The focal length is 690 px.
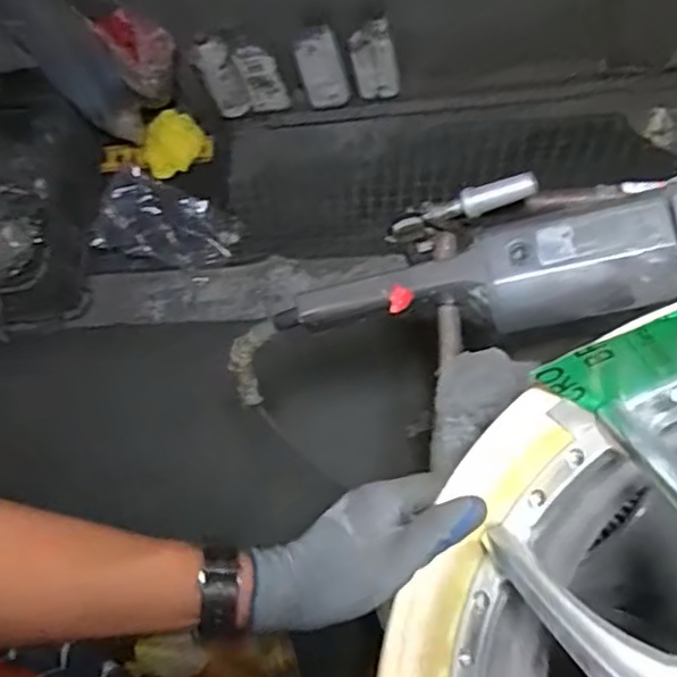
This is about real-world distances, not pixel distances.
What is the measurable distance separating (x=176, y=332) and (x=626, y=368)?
1195 millimetres

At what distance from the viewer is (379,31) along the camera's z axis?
1399 millimetres

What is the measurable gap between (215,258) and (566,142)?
773 millimetres

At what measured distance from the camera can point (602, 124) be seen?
1.436 metres

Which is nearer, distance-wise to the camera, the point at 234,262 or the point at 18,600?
the point at 18,600

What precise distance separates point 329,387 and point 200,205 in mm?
478

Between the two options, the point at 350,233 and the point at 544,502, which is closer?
the point at 544,502

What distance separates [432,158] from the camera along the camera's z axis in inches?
58.54

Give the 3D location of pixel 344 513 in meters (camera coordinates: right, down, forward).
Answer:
(0.004, 0.112, 0.438)

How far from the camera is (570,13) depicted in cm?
136.3

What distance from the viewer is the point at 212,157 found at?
5.014 ft

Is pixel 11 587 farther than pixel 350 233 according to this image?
No

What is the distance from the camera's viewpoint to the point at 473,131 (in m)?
1.450

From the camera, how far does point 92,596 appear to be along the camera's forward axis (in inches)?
15.14

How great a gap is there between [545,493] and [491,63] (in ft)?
4.025

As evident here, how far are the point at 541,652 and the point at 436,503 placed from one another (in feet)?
0.634

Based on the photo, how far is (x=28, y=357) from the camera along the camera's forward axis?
1564mm

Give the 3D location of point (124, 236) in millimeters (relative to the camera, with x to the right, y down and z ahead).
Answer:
(-447, -211, 1520)

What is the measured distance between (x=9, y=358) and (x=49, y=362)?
0.087m

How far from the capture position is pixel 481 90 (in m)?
1.518

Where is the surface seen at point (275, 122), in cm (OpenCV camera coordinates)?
(-13.8, -48.4, 161.0)

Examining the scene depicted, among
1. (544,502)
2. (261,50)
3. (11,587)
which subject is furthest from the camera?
(261,50)

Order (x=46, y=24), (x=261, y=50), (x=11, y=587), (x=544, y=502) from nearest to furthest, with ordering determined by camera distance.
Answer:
(x=11, y=587) → (x=544, y=502) → (x=46, y=24) → (x=261, y=50)
